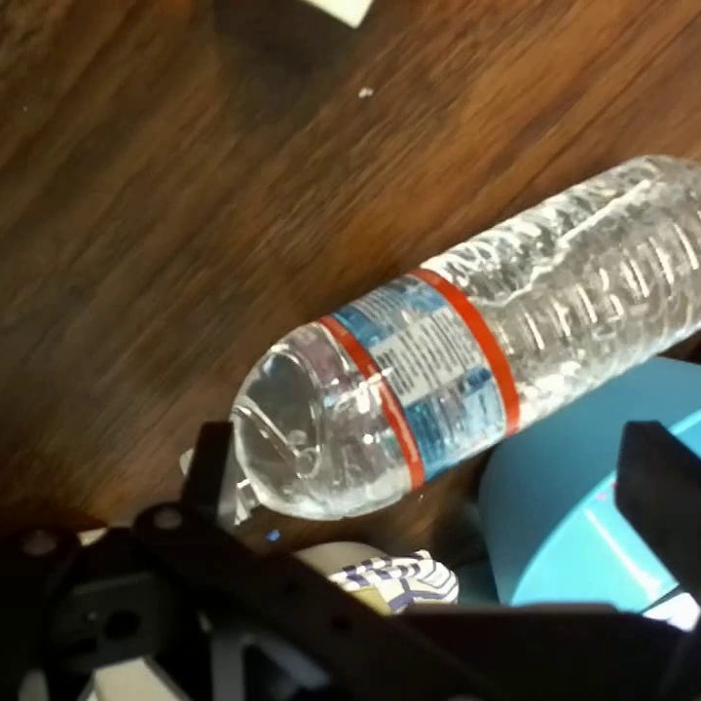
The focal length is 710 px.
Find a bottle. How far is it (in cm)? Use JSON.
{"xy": [393, 387], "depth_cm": 20.5}
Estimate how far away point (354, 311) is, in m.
0.223
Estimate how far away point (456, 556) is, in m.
0.418
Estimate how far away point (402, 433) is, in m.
0.206
